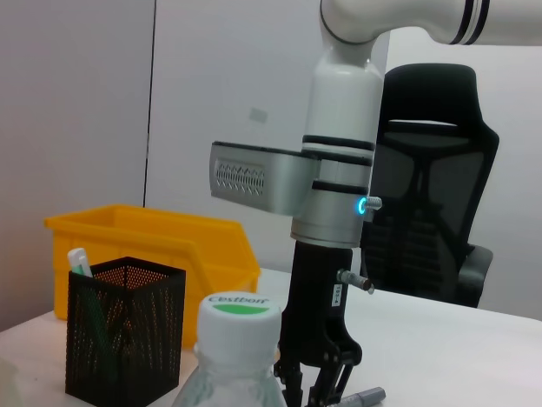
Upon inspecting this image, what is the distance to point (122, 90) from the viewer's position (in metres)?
0.871

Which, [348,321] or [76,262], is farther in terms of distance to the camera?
[348,321]

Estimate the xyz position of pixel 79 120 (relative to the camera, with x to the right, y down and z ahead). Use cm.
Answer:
(-27.6, -12.0, 76.6)

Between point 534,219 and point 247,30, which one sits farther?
point 534,219

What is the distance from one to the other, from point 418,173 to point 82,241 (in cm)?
139.5

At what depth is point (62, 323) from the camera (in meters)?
0.610

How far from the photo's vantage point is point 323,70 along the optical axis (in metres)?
0.407

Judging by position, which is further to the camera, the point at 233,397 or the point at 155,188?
the point at 155,188

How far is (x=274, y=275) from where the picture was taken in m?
0.878

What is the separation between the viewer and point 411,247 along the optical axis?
174.5 cm

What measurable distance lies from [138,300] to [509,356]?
45.4 cm

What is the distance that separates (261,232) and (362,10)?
60.1 centimetres

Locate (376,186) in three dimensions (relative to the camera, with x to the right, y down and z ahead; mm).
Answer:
(368, -59, 1849)

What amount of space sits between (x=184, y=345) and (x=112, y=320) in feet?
0.532

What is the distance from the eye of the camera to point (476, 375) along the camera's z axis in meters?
0.575

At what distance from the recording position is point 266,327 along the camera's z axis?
7.43 inches

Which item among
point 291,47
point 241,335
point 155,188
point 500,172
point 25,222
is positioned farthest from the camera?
point 500,172

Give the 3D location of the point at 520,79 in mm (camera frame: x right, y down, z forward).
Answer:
(992, -493, 2131)

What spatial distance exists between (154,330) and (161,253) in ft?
0.408

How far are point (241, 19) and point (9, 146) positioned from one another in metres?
0.443

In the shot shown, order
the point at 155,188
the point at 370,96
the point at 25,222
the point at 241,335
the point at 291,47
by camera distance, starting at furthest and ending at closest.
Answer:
the point at 155,188 → the point at 291,47 → the point at 25,222 → the point at 370,96 → the point at 241,335

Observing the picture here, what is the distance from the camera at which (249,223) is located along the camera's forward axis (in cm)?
94.6

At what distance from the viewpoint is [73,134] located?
2.477 feet
